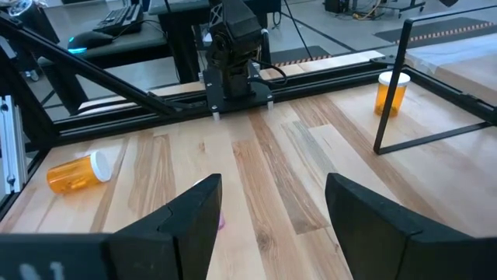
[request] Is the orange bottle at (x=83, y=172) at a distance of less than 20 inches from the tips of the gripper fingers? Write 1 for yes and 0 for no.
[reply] 1
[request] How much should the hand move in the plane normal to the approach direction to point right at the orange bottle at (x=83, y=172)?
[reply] 25 centimeters left, then 11 centimeters down
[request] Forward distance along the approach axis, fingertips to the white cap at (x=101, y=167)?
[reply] 23 centimeters
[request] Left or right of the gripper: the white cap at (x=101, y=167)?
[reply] left
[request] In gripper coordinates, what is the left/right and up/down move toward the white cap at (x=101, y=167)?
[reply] 23 centimeters left, then 11 centimeters down
